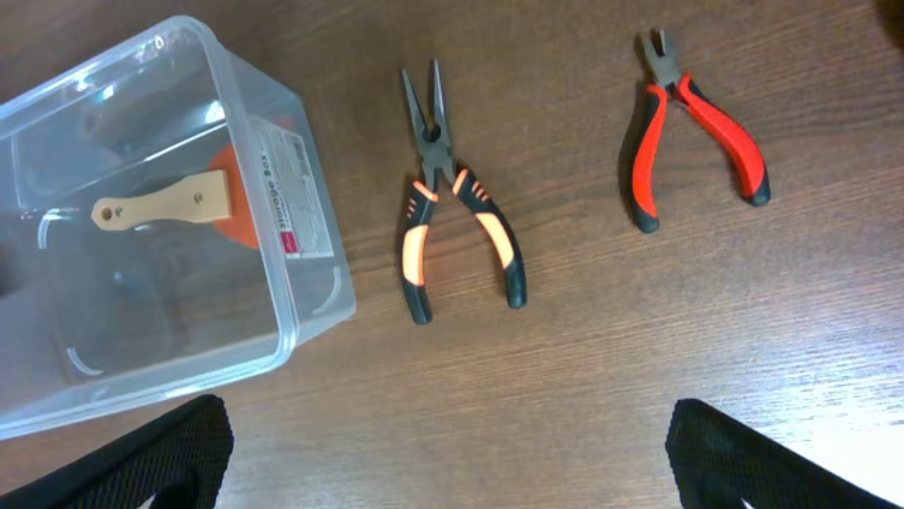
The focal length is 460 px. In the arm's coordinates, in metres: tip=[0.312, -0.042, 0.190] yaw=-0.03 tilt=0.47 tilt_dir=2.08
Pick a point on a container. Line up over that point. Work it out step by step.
Container: pixel (156, 311)
Where the gripper would land: (530, 299)
Gap right in the picture ≈ -0.297 m
Gap up in the picture ≈ -0.022 m
Picture right, in the arm's axes = (cos(yaw), sin(yaw)) = (cos(-0.03), sin(-0.03)) = (1.000, -0.030)
Picture up, in the arm's axes = (-sin(yaw), cos(yaw)) = (0.030, 1.000)
Move = gap right × picture right + gap up × picture up = -0.297 × (1.000, -0.030) + (-0.022) × (0.030, 1.000) = (-0.298, -0.013) m
New position = tip + move = (0.312, -0.042) + (-0.298, -0.013) = (0.014, -0.055) m
Distance to move = √((-0.298)² + (-0.013)²) = 0.298 m
Lined up before the move (within 0.02 m)? 0.298 ≥ 0.02, so no
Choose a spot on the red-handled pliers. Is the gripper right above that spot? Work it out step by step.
Red-handled pliers: pixel (673, 84)
Where the gripper would land: (530, 299)
Gap right in the picture ≈ 0.079 m
Gap up in the picture ≈ 0.124 m
Picture right, in the arm's axes = (cos(yaw), sin(yaw)) = (cos(-0.03), sin(-0.03)) = (1.000, -0.030)
Picture up, in the arm's axes = (-sin(yaw), cos(yaw)) = (0.030, 1.000)
Move = gap right × picture right + gap up × picture up = 0.079 × (1.000, -0.030) + 0.124 × (0.030, 1.000) = (0.083, 0.122) m
New position = tip + move = (0.312, -0.042) + (0.083, 0.122) = (0.395, 0.080) m
Distance to move = √(0.083² + 0.122²) = 0.148 m
Lined up (within 0.02 m)? 0.148 ≥ 0.02, so no
